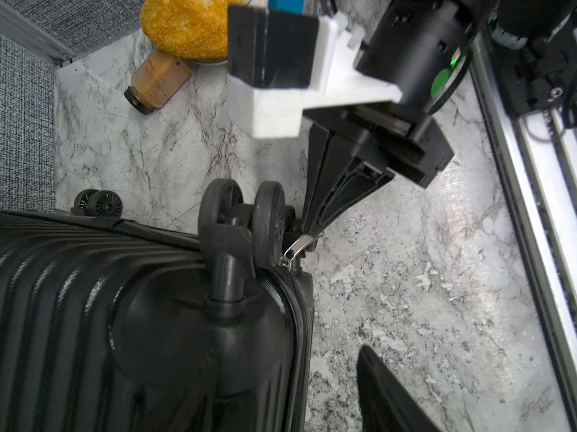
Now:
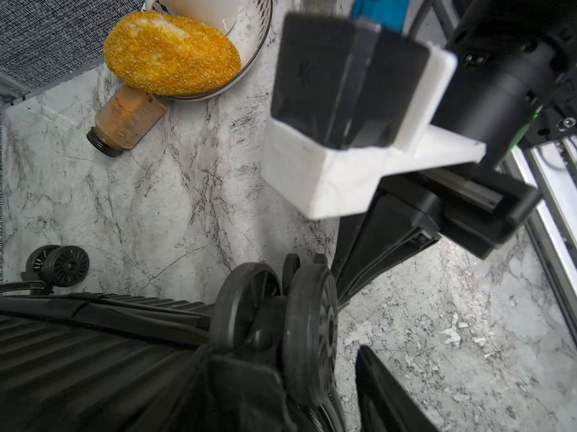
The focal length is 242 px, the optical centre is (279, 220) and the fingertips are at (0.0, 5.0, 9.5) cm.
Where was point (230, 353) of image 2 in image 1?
[215, 223]
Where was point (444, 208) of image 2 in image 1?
[384, 144]
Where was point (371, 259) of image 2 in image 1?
[328, 189]
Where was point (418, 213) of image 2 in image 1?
[355, 146]
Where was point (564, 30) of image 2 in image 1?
out of view
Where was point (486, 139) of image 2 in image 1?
[409, 84]
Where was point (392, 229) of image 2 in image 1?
[341, 162]
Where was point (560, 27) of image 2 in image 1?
out of view
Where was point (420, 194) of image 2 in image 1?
[357, 131]
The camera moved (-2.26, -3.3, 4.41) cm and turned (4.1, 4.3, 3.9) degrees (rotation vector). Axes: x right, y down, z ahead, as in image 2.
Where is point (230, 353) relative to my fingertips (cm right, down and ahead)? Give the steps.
In image 1: (215, 223)
Lens distortion: small
With the camera's turn undone = (215, 223) rotated by (-4.1, -4.3, -3.9) degrees = (196, 246)
Parallax in y = 246 − 353 = -107 px
Pixels from centre = 246 − 220 = 26 px
Depth = (focal length × move down − pixels from centre × move ahead) / parallax = (242 × (-3.3) − 26 × 4.41) / (-107) = (-798.6 − 114.66) / (-107) = -913.26 / (-107) = 8.5 cm
Right of the camera ≈ -1.7 cm
Down from the camera ≈ 4.4 cm
Offset = (right, down, depth) − fingertips = (-1.7, 4.4, 8.5) − (0.0, 5.0, 9.5) = (-1.7, -0.6, -1.0) cm
Between the fingers? maybe
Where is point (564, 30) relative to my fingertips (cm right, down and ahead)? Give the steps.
In image 1: out of view, so can't triangulate
Estimated depth ≈ 9.5 cm
Right of the camera ≈ 11.1 cm
Down from the camera ≈ -7.0 cm
Offset = (right, down, depth) − fingertips = (11.1, -7.0, 9.5) − (0.0, 5.0, 9.5) = (11.1, -12.0, 0.0) cm
Between the fingers? no
